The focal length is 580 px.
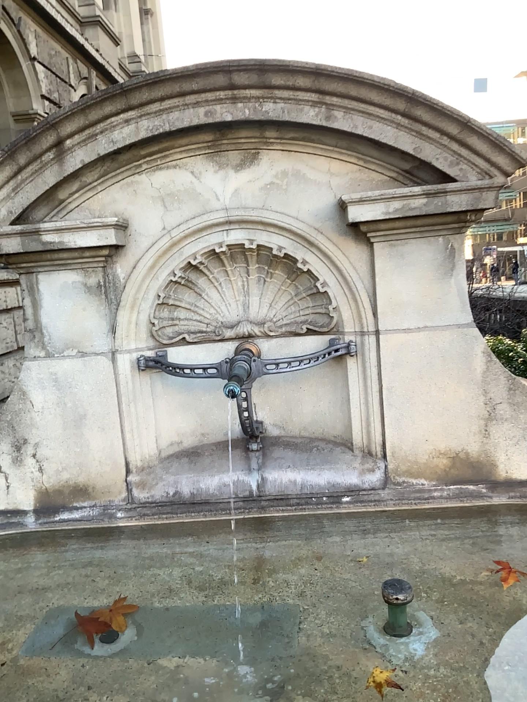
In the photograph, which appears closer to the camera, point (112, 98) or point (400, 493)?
point (112, 98)

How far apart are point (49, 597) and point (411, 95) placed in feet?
6.92

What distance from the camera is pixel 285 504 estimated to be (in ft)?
6.78

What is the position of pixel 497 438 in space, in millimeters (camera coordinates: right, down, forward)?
(800, 326, 1990)

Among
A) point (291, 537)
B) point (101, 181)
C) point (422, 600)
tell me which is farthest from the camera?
point (291, 537)

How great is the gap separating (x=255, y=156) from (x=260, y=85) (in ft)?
0.83

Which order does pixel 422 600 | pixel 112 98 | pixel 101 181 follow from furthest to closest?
1. pixel 101 181
2. pixel 112 98
3. pixel 422 600

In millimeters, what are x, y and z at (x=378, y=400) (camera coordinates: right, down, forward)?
(400, 196, 2006)

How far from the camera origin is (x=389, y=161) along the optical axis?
1854 mm

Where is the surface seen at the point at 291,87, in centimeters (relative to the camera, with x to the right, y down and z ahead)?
(8, -75, 171)

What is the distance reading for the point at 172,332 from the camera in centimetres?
210

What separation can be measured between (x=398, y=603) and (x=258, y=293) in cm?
110

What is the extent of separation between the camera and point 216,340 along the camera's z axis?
6.98 feet

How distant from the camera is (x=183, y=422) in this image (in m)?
2.14

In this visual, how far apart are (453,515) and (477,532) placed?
133mm

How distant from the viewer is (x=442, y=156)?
1740 millimetres

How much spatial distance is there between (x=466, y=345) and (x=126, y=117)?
132cm

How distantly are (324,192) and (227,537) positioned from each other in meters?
1.26

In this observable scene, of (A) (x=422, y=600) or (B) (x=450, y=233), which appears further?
(B) (x=450, y=233)

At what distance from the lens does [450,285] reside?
1.91 metres

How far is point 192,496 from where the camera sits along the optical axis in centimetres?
208

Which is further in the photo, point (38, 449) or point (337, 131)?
point (38, 449)

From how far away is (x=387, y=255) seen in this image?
1.91 m
